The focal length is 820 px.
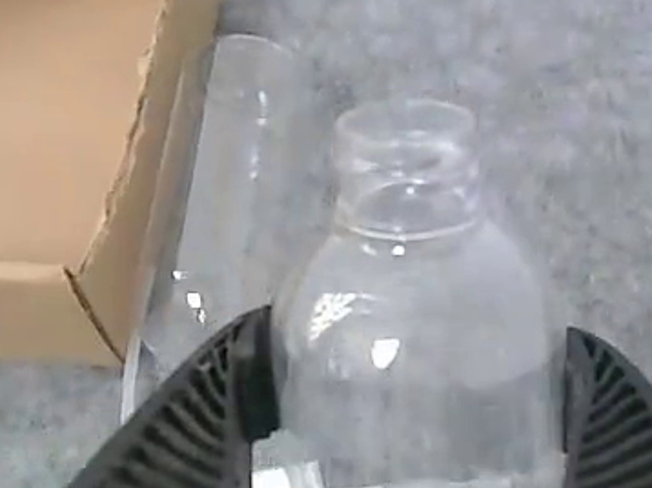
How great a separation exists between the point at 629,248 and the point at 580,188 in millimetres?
27

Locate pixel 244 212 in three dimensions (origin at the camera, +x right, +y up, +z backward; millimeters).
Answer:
(-26, 10, -270)

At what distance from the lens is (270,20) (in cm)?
32.1

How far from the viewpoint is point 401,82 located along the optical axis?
0.988 ft

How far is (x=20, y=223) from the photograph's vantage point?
27.5 cm

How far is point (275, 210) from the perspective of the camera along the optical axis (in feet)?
0.890

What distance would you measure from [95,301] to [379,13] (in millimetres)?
170

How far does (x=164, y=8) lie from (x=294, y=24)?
78mm

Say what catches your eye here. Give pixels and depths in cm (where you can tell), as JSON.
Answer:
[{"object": "clear bottle", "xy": [417, 317]}, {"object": "box wall", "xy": [150, 159], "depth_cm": 24.0}]

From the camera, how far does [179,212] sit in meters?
0.259

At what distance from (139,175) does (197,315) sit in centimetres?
4.7

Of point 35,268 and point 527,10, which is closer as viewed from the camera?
point 35,268

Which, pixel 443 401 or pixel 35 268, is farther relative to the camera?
pixel 35 268

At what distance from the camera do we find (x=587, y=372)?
11.6 cm

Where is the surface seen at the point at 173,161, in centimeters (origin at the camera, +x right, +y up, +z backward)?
(-4.5, 2.5, -25.6)

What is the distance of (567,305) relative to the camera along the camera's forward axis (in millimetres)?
249

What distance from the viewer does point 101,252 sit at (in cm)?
20.9

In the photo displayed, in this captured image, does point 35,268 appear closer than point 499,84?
Yes
